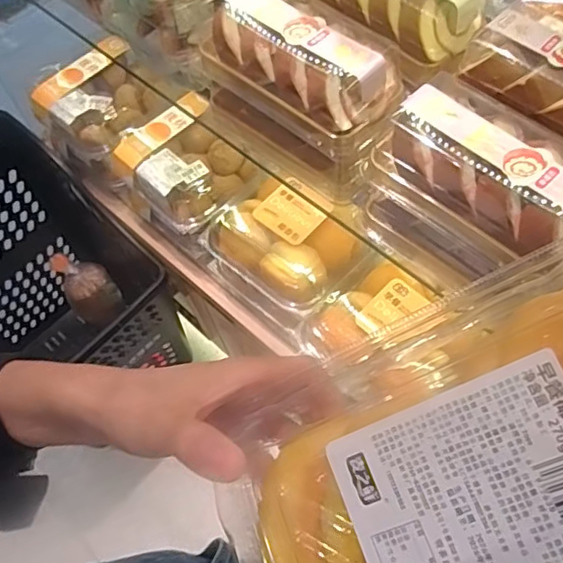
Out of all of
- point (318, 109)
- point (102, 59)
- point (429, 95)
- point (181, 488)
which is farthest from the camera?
point (181, 488)

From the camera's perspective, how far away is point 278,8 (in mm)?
528

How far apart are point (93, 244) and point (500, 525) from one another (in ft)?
4.384

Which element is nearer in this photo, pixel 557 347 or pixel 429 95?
pixel 557 347

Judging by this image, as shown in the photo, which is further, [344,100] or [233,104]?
[233,104]

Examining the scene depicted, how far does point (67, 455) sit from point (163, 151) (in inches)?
34.98

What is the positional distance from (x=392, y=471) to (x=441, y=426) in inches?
0.96

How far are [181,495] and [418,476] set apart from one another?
124.9cm

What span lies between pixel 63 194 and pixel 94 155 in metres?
0.352

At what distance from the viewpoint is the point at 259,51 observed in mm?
517

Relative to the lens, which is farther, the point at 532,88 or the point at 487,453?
the point at 532,88

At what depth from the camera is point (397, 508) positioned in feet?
0.636

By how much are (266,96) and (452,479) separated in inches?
17.52

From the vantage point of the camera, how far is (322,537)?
0.223m

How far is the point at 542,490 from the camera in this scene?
17.1cm

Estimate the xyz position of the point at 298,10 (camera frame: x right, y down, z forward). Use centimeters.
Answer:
(1.7, -24.9, 51.4)

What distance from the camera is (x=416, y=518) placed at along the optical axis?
19.0 centimetres

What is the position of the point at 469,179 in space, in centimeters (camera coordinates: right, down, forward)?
(15.1, -8.1, 43.4)

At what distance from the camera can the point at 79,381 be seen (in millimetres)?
288

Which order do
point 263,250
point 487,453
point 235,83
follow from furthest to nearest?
point 263,250 > point 235,83 > point 487,453

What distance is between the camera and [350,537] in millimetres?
222

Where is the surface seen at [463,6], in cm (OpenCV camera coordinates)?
(17.4, -26.1, 51.7)

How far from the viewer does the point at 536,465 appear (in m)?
0.173
